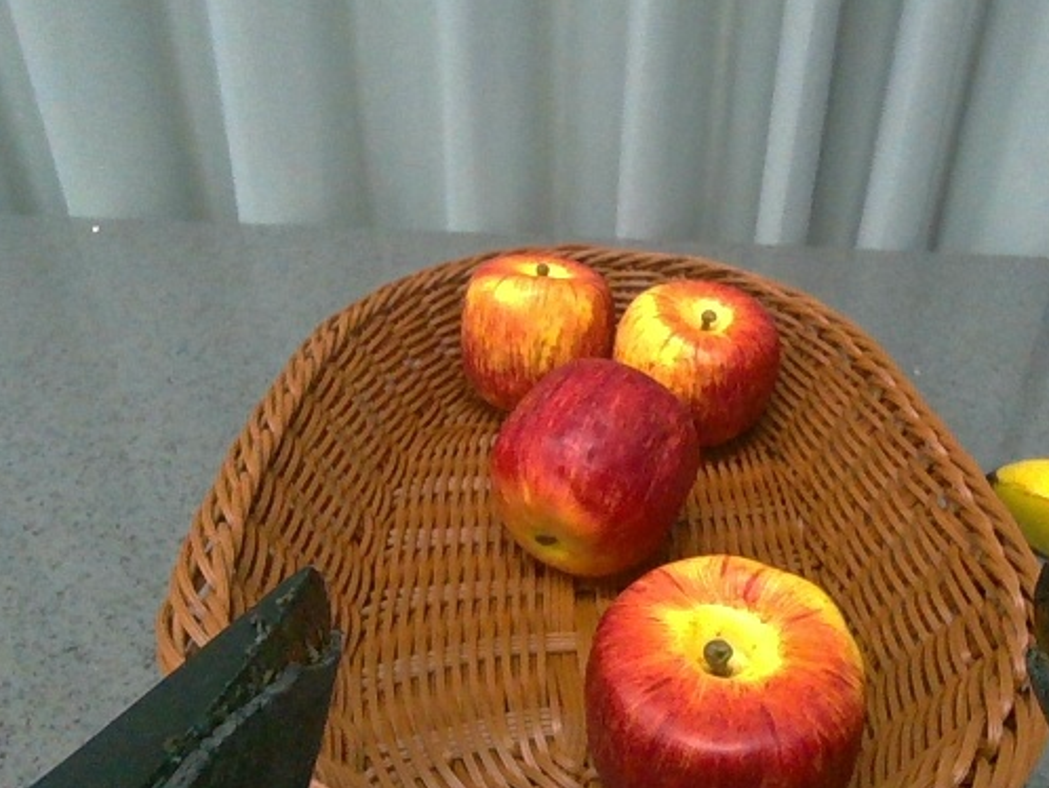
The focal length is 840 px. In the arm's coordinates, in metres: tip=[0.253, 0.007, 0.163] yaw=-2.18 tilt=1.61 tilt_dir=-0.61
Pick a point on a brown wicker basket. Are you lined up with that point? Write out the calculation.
Brown wicker basket: pixel (453, 782)
Spot straight below the gripper: below the image
Offset right in the image ~ -0.041 m
Offset up in the image ~ 0.074 m
Image right, in the arm's axes = (cos(yaw), sin(yaw)) = (cos(-2.18), sin(-2.18)) = (-0.572, -0.820)
Image up, in the arm's axes = (-sin(yaw), cos(yaw)) = (0.820, -0.572)
Move = offset right * image right + offset up * image up = -0.041 * (-0.572, -0.820) + 0.074 * (0.820, -0.572) = (0.084, -0.009) m
Goal = tip + move = (0.253, 0.007) + (0.084, -0.009) = (0.337, -0.002) m
Distance to move = sqrt(0.084**2 + (-0.009)**2) = 0.084 m
Lined up (within 0.02 m)? 0.084 >= 0.02, so no
